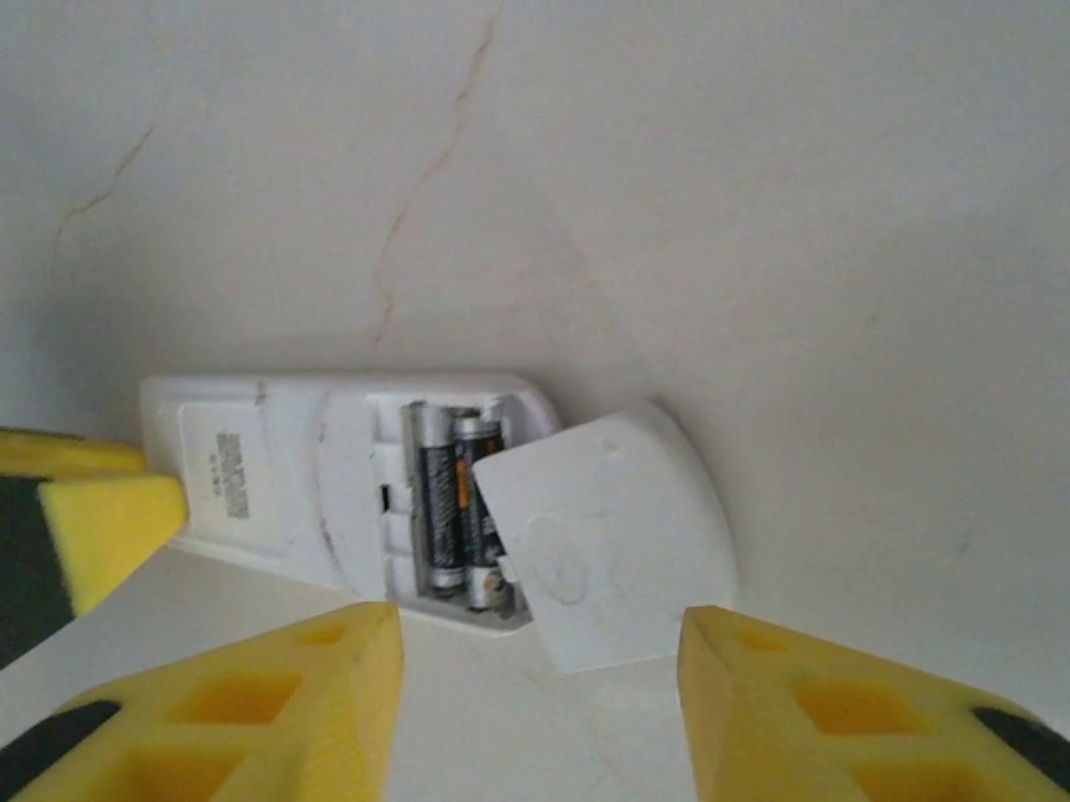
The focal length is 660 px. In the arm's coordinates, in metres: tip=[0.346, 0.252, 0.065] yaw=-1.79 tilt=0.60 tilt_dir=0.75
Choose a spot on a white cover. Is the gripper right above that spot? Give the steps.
White cover: at (611, 535)
Where the gripper would land: (636, 552)
Gap right in the picture ≈ -0.005 m
Gap up in the picture ≈ 0.003 m
Picture right, in the arm's axes = (cos(yaw), sin(yaw)) = (cos(-1.79), sin(-1.79)) = (-0.217, -0.976)
Picture up, in the arm's axes = (-sin(yaw), cos(yaw)) = (0.976, -0.217)
Move = gap right × picture right + gap up × picture up = -0.005 × (-0.217, -0.976) + 0.003 × (0.976, -0.217) = (0.004, 0.004) m
New position = tip + move = (0.346, 0.252) + (0.004, 0.004) = (0.350, 0.256) m
Distance to move = √(0.004² + 0.004²) = 0.006 m
Lined up (within 0.02 m)? 0.006 < 0.02, so yes
